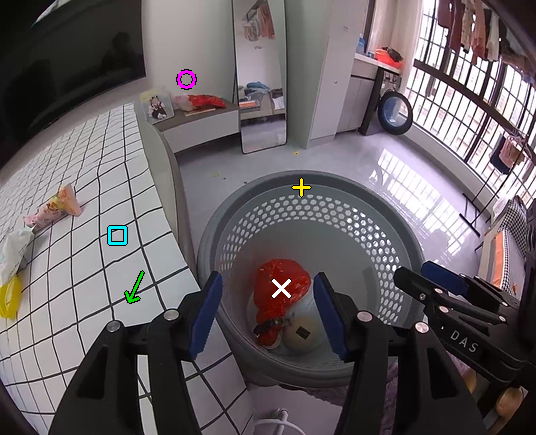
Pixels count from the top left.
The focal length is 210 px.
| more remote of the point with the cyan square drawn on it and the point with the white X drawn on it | point with the white X drawn on it |
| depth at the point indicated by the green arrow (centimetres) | 12.8 |
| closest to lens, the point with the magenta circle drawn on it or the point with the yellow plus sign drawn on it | point with the yellow plus sign drawn on it |
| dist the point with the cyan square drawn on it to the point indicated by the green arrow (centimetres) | 7.4 |
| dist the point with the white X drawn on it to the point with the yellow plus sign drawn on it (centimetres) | 18.7 |
